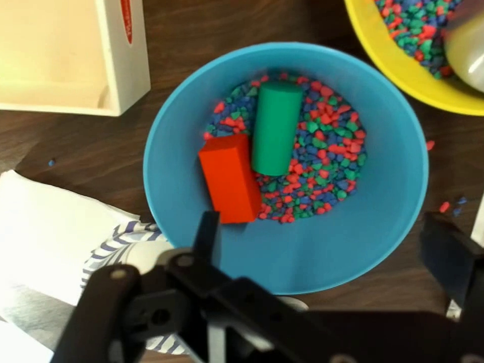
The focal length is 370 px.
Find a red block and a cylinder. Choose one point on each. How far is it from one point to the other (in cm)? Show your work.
Red block: pixel (232, 183), depth ≈ 26.0 cm
Cylinder: pixel (277, 128), depth ≈ 24.5 cm
Difference across the image ≈ 4.7 cm
Depth difference = 26.0 - 24.5 = 1.5 cm
Straight-line distance = √(difference across the image² + depth difference²) = √(4.7² + 1.5²) = 4.9 cm
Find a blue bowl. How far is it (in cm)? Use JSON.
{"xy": [389, 176], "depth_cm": 24.9}
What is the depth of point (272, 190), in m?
0.29
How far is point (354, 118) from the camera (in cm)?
26.0
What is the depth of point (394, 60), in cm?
20.6
